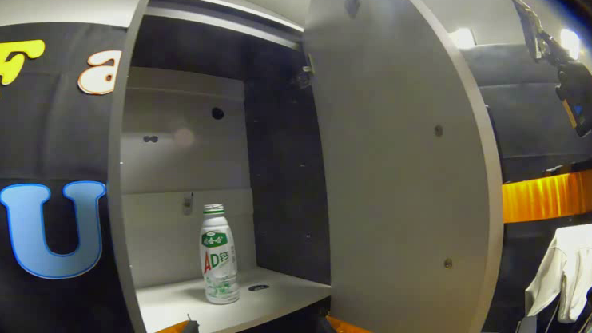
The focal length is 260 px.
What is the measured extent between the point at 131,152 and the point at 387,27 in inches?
24.15

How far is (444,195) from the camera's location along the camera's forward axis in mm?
325

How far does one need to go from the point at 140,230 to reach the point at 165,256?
3.76 inches

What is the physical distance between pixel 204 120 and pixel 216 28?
29.7cm

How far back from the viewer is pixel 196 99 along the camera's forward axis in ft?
2.106

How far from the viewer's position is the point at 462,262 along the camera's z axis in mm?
288

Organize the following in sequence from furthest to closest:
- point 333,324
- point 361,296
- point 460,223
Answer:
point 361,296
point 460,223
point 333,324

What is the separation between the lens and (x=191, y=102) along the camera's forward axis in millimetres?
631

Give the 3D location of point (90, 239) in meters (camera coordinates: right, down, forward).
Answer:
(-0.542, 0.207, 0.491)

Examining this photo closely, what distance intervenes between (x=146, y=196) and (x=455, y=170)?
23.58 inches

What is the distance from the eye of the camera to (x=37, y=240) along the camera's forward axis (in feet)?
1.224

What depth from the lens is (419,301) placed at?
0.323 metres

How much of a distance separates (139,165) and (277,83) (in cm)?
40.8

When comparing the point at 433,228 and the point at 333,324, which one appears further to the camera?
the point at 433,228

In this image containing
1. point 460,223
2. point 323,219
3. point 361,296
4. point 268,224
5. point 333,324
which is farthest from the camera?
point 268,224

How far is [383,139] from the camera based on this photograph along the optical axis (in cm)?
40.6

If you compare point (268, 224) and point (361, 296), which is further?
point (268, 224)

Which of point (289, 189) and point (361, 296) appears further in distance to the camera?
point (289, 189)

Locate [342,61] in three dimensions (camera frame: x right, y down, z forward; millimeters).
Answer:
(98, -235, 463)

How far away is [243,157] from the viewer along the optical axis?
0.702m

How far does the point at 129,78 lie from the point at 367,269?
0.737 m

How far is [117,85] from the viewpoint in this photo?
253 millimetres

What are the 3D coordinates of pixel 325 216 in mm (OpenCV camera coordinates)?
(60, 111, 493)
